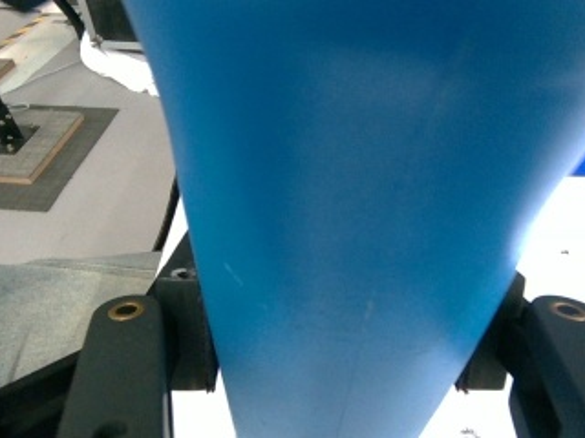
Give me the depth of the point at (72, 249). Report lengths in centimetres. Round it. 112
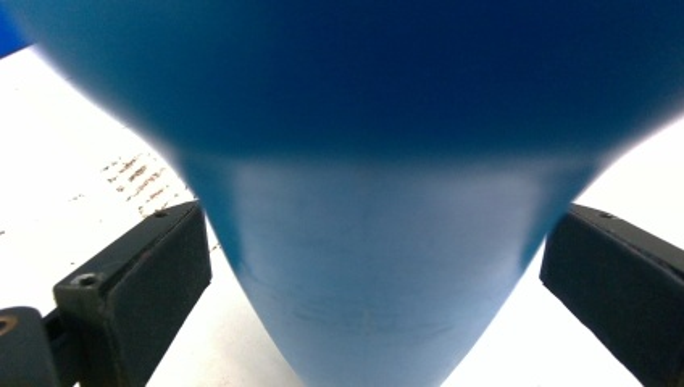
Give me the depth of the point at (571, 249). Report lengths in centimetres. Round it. 8
